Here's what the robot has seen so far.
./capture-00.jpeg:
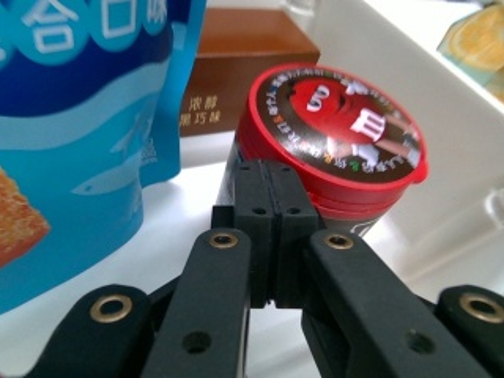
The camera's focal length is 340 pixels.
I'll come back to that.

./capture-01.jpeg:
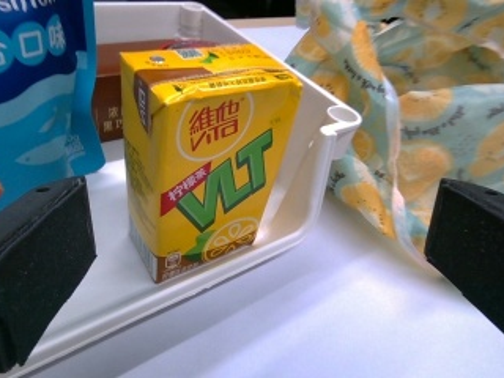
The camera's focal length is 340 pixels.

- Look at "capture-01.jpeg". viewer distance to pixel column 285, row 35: 51.9 cm.
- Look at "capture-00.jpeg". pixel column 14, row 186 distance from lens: 8.5 cm.
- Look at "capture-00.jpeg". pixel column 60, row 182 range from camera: 9.4 cm.
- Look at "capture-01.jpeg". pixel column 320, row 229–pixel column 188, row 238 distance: 10.5 cm.
